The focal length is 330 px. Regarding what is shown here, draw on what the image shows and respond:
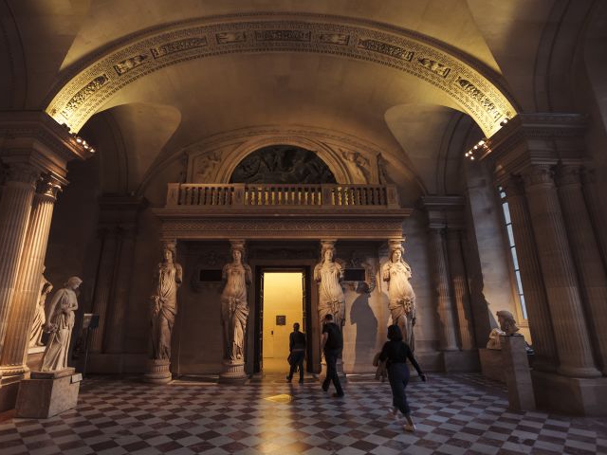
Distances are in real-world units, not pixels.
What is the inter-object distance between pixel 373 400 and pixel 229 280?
3.91m

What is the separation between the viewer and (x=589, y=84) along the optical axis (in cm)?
554

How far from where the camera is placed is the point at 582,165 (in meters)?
5.59

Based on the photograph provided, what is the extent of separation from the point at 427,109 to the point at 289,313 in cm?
819

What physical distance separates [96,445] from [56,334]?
214 centimetres

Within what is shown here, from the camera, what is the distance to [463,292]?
894 centimetres

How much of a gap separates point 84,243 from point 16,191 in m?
4.20

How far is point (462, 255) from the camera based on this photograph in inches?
365

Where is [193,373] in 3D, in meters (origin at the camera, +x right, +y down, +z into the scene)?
(-2.86, 3.80, 8.31)

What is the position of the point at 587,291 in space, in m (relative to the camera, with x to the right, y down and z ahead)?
(4.33, 0.98, 5.20)

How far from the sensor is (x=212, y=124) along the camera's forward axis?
9.40 m

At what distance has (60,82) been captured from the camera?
562cm

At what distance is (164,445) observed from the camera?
3504 millimetres

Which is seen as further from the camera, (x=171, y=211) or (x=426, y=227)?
(x=426, y=227)

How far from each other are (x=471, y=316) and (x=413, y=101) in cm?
571

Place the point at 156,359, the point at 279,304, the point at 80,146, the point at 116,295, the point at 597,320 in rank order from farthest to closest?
the point at 279,304 > the point at 116,295 > the point at 156,359 > the point at 80,146 > the point at 597,320

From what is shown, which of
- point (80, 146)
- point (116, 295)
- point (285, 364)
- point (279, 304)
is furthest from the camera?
point (279, 304)

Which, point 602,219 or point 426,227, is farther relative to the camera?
point 426,227

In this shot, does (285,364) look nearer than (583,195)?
No

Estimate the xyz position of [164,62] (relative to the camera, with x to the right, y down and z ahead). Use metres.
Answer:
(-3.00, -3.55, 6.87)

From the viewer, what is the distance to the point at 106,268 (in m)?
8.61

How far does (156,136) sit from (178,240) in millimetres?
3118

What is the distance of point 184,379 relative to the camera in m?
7.55
